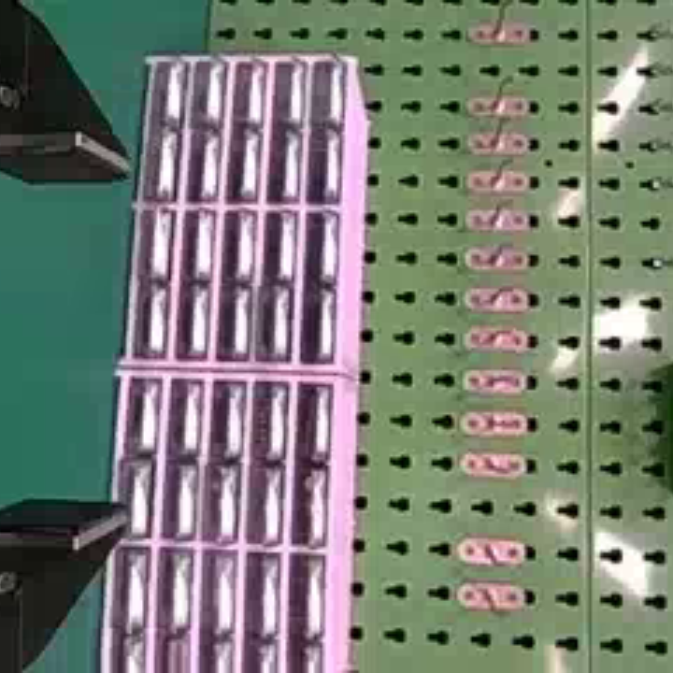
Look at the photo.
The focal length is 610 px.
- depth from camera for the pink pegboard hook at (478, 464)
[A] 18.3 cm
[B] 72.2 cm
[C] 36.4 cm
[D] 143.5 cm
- B
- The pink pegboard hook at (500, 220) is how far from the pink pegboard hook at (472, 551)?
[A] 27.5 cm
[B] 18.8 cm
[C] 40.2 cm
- C
